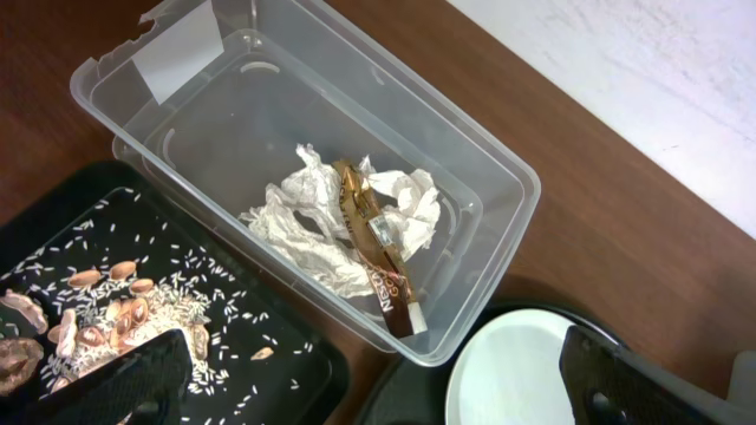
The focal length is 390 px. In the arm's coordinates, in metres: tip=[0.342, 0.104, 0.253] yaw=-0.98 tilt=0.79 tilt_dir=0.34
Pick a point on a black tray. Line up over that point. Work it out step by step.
Black tray: at (135, 208)
Spot straight below the gripper: (303, 338)
Error right in the image ≈ -0.153 m
Error up in the image ≈ 0.105 m
Image right, in the arm's axes = (cos(yaw), sin(yaw)) = (cos(-0.98), sin(-0.98)) = (0.557, -0.830)
Image up, in the arm's axes = (-sin(yaw), cos(yaw)) = (0.830, 0.557)
Move = error right × image right + error up × image up = -0.153 × (0.557, -0.830) + 0.105 × (0.830, 0.557) = (0.002, 0.185) m
Target = tip + move = (0.342, 0.104) + (0.002, 0.185) = (0.344, 0.289) m
Distance to move = √(0.002² + 0.185²) = 0.185 m
Lined up to begin with (within 0.02 m)? 0.185 ≥ 0.02, so no
